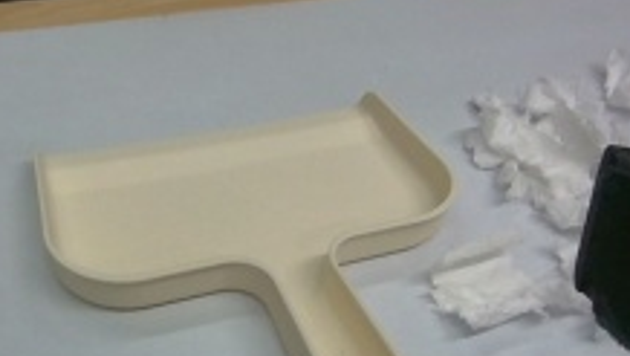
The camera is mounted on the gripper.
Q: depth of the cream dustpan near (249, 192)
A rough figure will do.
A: approximately 11 in
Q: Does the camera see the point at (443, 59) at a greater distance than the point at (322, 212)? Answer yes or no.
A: yes
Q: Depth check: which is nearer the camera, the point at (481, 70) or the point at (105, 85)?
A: the point at (105, 85)
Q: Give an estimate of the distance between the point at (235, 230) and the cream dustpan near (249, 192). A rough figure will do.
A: approximately 1 in
